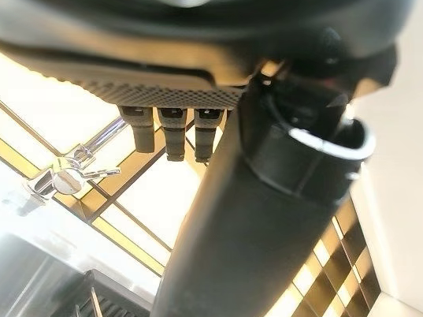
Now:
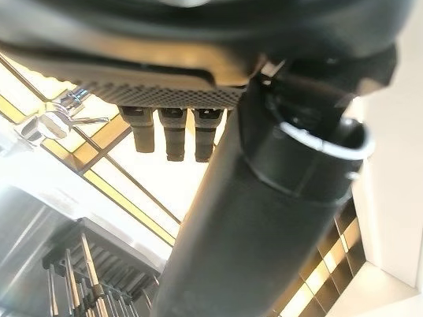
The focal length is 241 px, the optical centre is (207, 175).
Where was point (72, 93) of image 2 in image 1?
[84, 147]
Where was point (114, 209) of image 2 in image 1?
[122, 256]
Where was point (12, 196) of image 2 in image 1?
[22, 252]
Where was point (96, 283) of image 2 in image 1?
out of view
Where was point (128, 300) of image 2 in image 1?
out of view
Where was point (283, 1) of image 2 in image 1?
on the gripper
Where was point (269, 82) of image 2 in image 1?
on the gripper
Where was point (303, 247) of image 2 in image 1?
on the gripper
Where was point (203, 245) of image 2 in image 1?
on the gripper
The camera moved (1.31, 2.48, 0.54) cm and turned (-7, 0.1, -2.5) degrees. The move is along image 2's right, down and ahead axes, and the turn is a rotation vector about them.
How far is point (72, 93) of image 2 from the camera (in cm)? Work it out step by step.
Match in image 1: (84, 147)
Lens distortion: small
Without the rotation = (84, 147) rotated by (7, -0.1, 2.5) degrees = (83, 111)
Disparity in y = 111 - 93 = 18 px
Pixels from centre = 111 - 175 = -64 px
Depth = (focal length · move down - pixels from centre · move ahead) / disparity = (241 · 2.48 - (-64) · 0.54) / 18 = (597.68 - (-34.56)) / 18 = 632.24 / 18 = 35.1 cm
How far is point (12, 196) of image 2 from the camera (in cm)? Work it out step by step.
Match in image 1: (22, 252)
Lens distortion: small
Without the rotation = (22, 252) rotated by (7, -0.1, 2.5) degrees = (24, 213)
Disparity in y = 213 - 196 = 17 px
Pixels from centre = 213 - 175 = 38 px
Depth = (focal length · move down - pixels from centre · move ahead) / disparity = (241 · 2.48 - 38 · 0.54) / 17 = (597.68 - 20.52) / 17 = 577.16 / 17 = 34.0 cm
